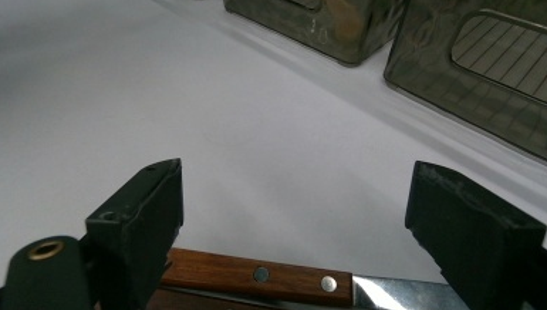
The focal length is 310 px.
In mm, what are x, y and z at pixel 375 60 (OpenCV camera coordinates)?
(76, -71, 232)

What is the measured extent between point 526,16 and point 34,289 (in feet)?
0.639

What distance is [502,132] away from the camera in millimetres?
175

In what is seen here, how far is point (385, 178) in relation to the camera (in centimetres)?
16.4

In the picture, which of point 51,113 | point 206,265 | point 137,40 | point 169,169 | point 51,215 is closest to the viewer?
point 169,169

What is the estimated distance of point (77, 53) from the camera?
9.92 inches

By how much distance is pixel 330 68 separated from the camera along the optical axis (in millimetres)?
227

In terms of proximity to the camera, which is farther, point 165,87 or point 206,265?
point 165,87

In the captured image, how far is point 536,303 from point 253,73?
19.7cm

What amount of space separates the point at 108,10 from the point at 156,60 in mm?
117

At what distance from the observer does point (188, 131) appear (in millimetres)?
189

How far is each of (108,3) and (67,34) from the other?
0.063 meters

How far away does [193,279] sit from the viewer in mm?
122

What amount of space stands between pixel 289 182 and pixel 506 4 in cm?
13.0

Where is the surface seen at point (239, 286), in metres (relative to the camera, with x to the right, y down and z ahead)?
(-0.014, 0.052, 0.122)

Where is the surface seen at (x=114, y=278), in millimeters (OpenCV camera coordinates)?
(-32, 25, 62)

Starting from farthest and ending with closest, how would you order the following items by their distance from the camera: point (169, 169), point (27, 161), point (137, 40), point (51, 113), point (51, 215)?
1. point (137, 40)
2. point (51, 113)
3. point (27, 161)
4. point (51, 215)
5. point (169, 169)

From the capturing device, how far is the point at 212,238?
0.472 ft

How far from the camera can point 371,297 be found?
0.403ft

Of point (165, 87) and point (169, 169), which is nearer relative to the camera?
point (169, 169)

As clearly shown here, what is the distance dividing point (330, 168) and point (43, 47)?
0.877 ft

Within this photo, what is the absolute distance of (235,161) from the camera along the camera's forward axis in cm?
17.3

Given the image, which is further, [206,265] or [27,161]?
[27,161]
